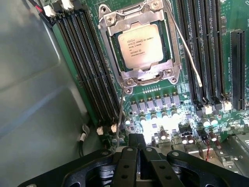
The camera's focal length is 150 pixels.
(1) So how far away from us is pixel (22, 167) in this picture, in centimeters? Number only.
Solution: 10.9
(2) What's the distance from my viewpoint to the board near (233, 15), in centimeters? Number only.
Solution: 14.9
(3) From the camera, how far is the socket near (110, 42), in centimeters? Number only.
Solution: 16.8
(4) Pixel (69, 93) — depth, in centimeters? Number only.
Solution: 18.8
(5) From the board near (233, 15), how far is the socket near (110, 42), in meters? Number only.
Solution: 0.125
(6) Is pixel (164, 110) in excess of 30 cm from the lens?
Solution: No.
